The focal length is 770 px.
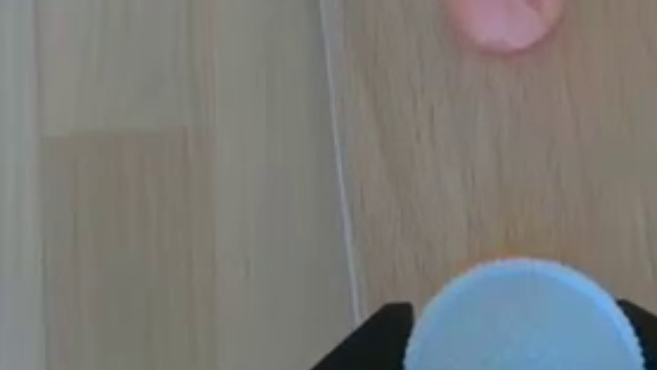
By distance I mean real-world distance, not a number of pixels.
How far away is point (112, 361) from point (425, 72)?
11.7 centimetres

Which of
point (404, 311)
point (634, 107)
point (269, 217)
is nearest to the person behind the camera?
point (404, 311)

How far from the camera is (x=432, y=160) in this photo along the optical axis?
14.7 centimetres

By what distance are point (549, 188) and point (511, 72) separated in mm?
24

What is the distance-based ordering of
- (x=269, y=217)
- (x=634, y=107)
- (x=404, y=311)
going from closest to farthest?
(x=404, y=311), (x=634, y=107), (x=269, y=217)

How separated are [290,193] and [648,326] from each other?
122mm

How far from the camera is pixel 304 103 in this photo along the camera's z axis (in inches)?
7.90

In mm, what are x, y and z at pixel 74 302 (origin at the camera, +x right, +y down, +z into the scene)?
(-66, 31, 212)

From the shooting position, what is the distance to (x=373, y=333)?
0.299 feet

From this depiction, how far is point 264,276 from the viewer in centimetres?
20.0

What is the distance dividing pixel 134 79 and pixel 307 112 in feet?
0.158

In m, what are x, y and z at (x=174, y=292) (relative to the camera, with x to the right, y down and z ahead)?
(-0.039, 0.028, 0.205)

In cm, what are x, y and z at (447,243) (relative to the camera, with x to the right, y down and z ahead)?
(2.3, 1.1, 14.6)

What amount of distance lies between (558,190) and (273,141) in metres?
0.084

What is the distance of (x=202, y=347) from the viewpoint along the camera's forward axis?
7.97 inches

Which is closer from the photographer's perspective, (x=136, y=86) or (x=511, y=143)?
(x=511, y=143)

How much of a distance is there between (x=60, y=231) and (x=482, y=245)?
0.401 feet

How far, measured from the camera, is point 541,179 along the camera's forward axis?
14.2cm

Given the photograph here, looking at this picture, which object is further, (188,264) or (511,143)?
(188,264)

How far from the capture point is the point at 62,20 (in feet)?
0.718

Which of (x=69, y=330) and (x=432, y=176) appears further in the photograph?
(x=69, y=330)

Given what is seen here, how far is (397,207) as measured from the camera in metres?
0.148

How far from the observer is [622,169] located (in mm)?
138
